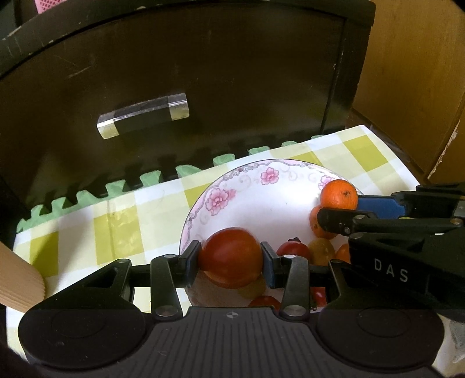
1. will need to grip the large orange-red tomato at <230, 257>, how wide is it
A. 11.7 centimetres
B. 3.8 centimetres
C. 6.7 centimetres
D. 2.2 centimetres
B. 3.8 centimetres
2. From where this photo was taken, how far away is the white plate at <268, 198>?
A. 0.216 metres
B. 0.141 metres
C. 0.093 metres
A. 0.216 metres
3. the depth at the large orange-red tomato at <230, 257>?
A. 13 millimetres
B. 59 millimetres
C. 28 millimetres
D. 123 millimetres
D. 123 millimetres
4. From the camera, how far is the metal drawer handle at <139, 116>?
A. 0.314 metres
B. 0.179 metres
B. 0.179 metres
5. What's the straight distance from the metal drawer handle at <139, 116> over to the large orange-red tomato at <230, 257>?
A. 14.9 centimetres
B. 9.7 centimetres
A. 14.9 centimetres
